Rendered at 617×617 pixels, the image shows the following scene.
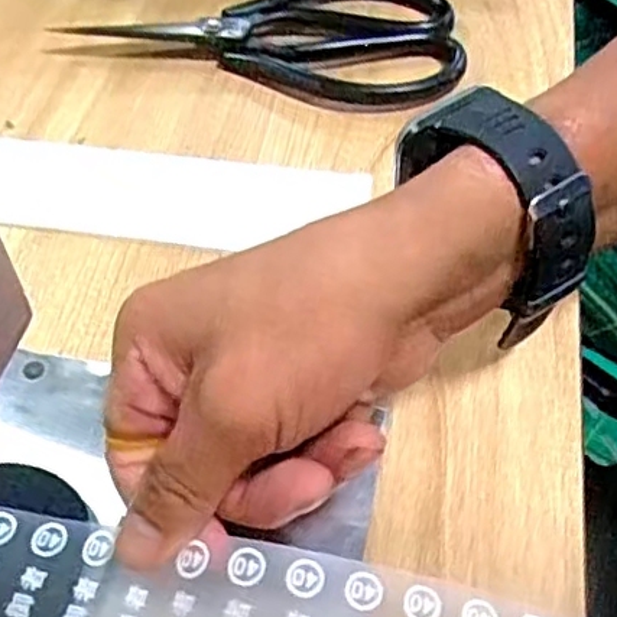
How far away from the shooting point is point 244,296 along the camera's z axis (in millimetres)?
215

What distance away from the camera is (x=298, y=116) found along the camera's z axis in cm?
38.3

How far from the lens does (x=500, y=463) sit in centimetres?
26.9

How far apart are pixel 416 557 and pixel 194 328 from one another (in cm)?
9.7

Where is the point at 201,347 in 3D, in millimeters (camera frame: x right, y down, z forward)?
(-27, 10, 216)

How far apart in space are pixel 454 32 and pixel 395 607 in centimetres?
29.4

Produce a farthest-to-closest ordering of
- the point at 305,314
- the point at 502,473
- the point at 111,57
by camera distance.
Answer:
1. the point at 111,57
2. the point at 502,473
3. the point at 305,314

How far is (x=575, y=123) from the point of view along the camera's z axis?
9.07 inches

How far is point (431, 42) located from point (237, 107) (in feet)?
0.33

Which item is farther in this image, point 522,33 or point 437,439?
point 522,33

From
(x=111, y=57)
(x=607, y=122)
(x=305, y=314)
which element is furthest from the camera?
(x=111, y=57)

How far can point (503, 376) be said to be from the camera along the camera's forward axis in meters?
0.29

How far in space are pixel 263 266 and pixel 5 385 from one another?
121mm

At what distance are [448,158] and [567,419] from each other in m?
0.10

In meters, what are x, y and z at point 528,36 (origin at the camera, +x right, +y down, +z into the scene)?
(0.111, -0.138, 0.420)

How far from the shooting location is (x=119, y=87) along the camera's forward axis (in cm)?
39.4

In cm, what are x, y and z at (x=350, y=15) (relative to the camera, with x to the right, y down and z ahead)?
(2.1, -14.8, 42.1)

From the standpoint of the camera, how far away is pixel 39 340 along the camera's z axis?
30.2 cm

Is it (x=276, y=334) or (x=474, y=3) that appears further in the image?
(x=474, y=3)

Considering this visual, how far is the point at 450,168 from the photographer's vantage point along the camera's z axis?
8.93 inches

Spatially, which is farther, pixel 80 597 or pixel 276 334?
pixel 80 597

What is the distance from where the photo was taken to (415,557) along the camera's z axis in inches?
9.77

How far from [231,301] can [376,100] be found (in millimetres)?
205
